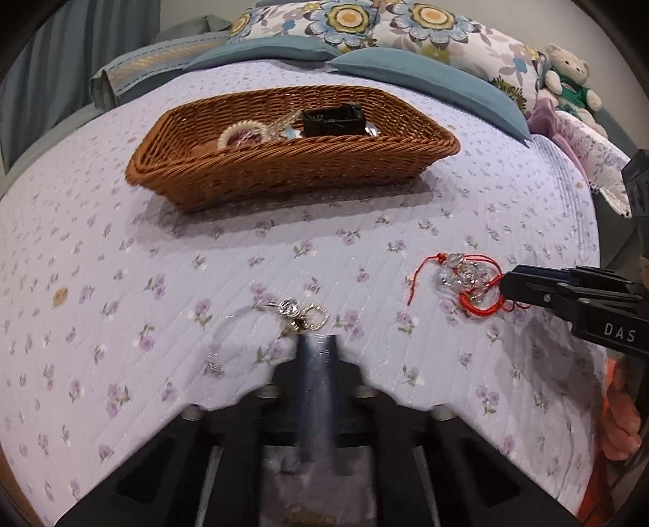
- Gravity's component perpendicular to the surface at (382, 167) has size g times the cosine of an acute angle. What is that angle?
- 64 degrees
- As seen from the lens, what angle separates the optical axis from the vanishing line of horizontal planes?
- 49 degrees
